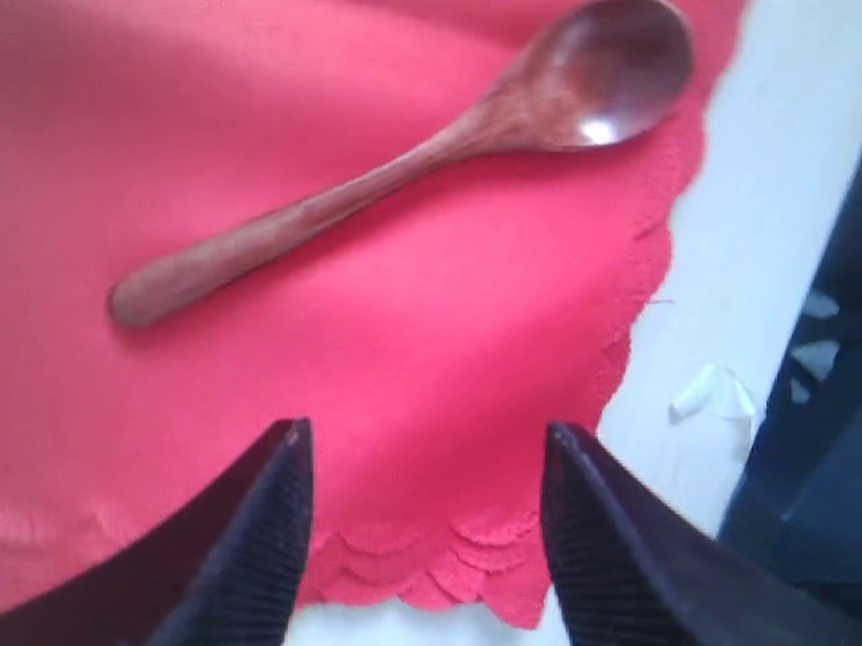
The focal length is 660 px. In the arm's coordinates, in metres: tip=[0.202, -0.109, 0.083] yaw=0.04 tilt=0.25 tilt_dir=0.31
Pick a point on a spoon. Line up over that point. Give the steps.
Spoon: pixel (406, 162)
Where the gripper would land: (363, 312)
Gap right in the picture ≈ 0.014 m
Gap up in the picture ≈ 0.045 m
Picture right, in the arm's axes = (cos(yaw), sin(yaw)) = (cos(0.04), sin(0.04)) = (0.999, 0.040)
Picture up, in the arm's axes = (-sin(yaw), cos(yaw)) = (-0.040, 0.999)
Move = gap right * picture right + gap up * picture up = 0.014 * (0.999, 0.040) + 0.045 * (-0.040, 0.999) = (0.012, 0.046) m
Target = tip + move = (0.202, -0.109) + (0.012, 0.046) = (0.214, -0.063) m
Distance to move = sqrt(0.012^2 + 0.046^2) = 0.048 m
Lined up before the move (within 0.02 m)? 0.048 >= 0.02, so no
